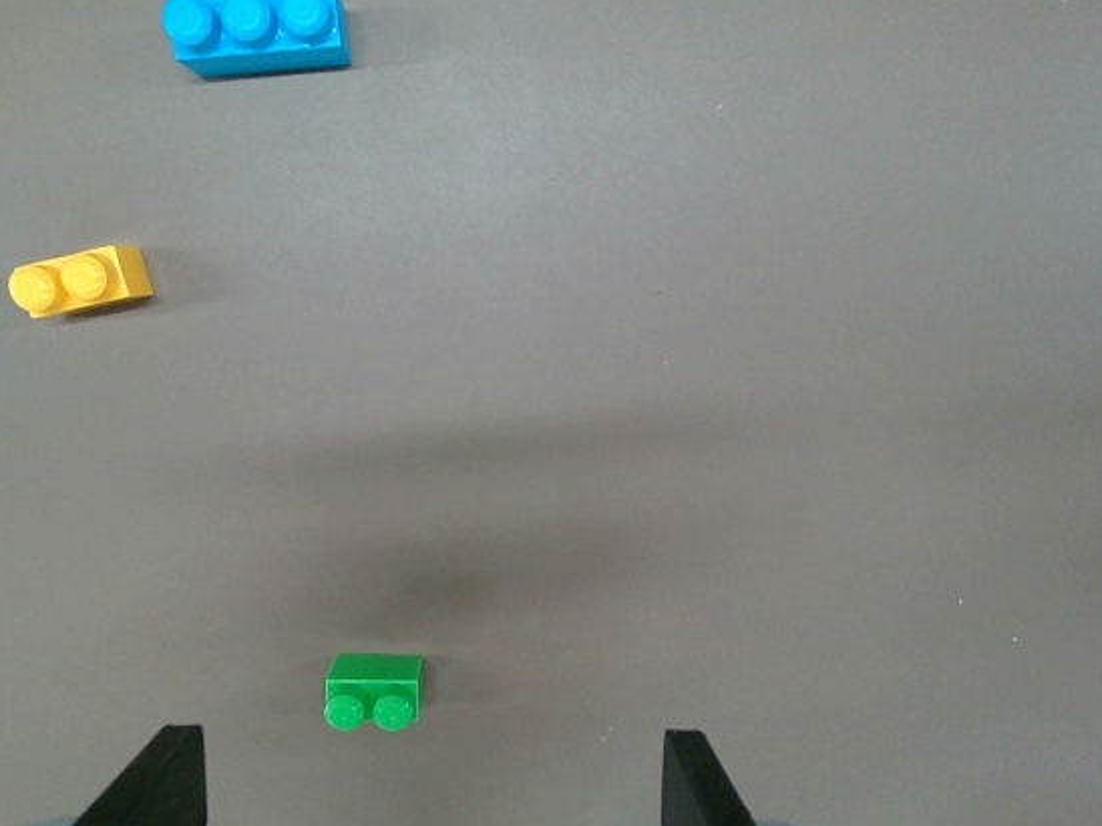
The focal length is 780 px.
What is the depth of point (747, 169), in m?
0.490
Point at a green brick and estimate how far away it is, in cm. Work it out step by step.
Pixel: (375, 692)
Opposite edges: (324, 692), (421, 692)
Size in pixels = 421 - 324 = 97 px
Physical size ~ 6.6 cm
Depth = focal length * physical size / size in pixels = 780 * 6.6 / 97 = 53.1 cm
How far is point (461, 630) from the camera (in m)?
0.569
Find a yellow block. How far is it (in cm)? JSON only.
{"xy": [83, 280], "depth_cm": 45.3}
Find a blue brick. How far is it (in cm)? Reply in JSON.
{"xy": [258, 29], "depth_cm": 42.1}
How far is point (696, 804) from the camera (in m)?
0.123
